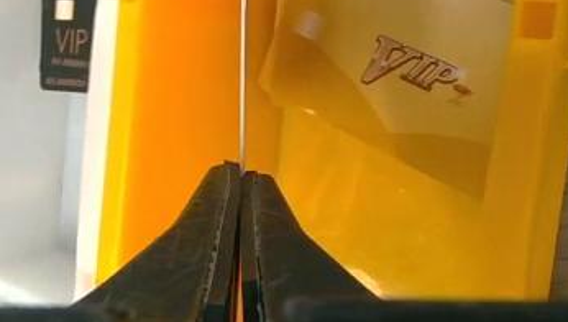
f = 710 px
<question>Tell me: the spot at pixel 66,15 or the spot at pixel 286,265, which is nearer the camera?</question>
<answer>spot at pixel 286,265</answer>
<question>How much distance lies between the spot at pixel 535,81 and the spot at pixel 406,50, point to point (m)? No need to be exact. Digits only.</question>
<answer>0.07</answer>
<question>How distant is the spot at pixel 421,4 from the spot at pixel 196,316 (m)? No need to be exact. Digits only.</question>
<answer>0.15</answer>
